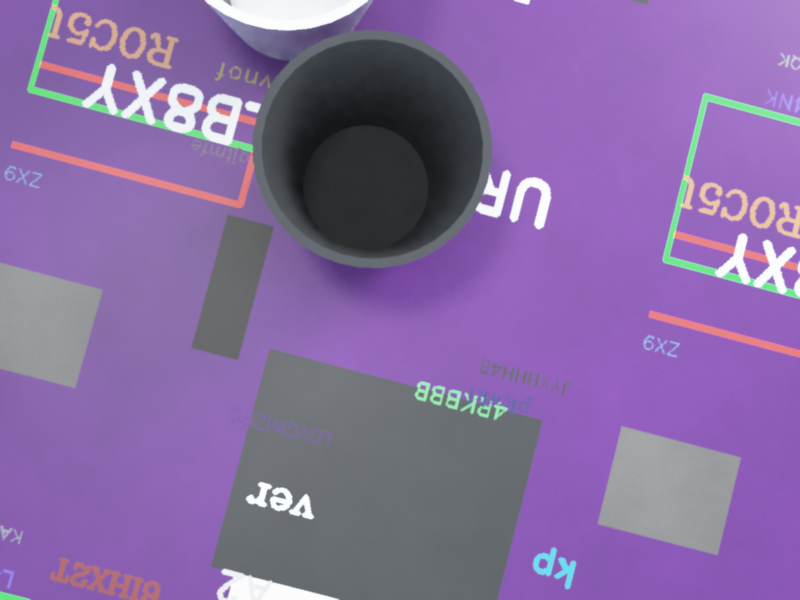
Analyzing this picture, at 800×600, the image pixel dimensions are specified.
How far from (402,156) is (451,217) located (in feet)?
0.251

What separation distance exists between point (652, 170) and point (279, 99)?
0.534 feet

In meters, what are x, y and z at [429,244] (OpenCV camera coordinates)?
(0.009, -0.018, 0.421)

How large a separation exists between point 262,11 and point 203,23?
0.023m

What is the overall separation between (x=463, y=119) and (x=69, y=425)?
189mm

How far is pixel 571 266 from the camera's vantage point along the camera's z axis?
511 millimetres

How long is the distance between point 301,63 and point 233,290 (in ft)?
0.370

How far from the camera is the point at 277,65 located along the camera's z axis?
1.672ft

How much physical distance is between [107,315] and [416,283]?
0.384 feet

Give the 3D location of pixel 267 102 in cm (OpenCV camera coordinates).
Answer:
(-4.2, -6.3, 42.1)

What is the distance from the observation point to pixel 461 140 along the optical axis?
1.473 feet

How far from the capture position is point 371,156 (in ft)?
1.657

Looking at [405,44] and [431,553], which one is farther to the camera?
[431,553]

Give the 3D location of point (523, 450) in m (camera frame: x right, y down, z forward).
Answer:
(0.047, 0.057, 0.505)

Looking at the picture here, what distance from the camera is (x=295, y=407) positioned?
19.75 inches

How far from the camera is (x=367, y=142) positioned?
505 millimetres

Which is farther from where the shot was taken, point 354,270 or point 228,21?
point 354,270

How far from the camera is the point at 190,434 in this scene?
1.637ft

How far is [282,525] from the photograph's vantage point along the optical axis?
1.636 ft

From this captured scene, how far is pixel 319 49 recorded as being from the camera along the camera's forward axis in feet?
1.387
